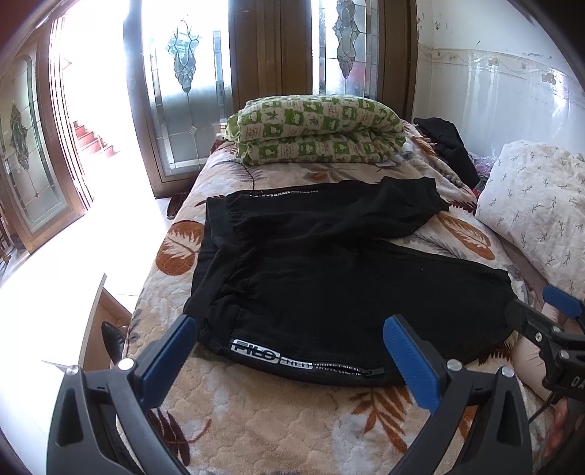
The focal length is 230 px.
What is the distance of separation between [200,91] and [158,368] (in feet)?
4.258

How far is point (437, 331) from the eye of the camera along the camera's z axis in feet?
0.717

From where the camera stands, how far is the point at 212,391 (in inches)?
7.03

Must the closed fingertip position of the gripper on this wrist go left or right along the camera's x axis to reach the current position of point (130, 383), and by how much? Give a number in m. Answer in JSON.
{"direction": "left", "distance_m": 0.055}

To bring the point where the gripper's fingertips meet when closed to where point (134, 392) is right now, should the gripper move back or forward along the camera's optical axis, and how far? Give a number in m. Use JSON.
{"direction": "back", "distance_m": 0.082}

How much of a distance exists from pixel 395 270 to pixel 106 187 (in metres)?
2.300

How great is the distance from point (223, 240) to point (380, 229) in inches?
8.95

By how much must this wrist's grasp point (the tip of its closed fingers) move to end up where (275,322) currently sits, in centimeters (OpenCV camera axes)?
(-1.5, 4.3, 10.3)

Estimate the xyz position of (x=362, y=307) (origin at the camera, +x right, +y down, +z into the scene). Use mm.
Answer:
(86, 67, 248)

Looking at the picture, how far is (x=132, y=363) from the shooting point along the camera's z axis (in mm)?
61

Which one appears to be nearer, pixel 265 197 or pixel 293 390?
pixel 293 390

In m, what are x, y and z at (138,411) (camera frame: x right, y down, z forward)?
(-0.043, 0.046, 0.040)

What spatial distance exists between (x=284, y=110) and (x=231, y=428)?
54.4 centimetres

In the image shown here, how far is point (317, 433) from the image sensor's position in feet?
0.492

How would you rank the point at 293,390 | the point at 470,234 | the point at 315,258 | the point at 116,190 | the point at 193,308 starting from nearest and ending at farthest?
the point at 293,390 → the point at 193,308 → the point at 315,258 → the point at 470,234 → the point at 116,190

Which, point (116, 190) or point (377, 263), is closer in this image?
point (377, 263)

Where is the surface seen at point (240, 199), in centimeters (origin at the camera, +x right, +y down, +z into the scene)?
(-8.6, -9.1, 38.6)

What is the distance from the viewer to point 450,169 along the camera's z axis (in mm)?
474

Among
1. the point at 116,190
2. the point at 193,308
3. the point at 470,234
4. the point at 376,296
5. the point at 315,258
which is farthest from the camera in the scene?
the point at 116,190

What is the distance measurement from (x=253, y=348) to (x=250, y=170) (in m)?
0.428

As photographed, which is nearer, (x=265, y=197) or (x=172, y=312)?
(x=172, y=312)

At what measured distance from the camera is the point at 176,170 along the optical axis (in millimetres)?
1225

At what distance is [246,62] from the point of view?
81.3 cm

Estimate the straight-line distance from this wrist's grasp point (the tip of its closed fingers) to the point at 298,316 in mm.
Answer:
116

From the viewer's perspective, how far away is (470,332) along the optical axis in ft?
0.688

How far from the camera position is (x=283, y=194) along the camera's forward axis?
0.412 meters

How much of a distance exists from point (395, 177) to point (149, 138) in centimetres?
133.8
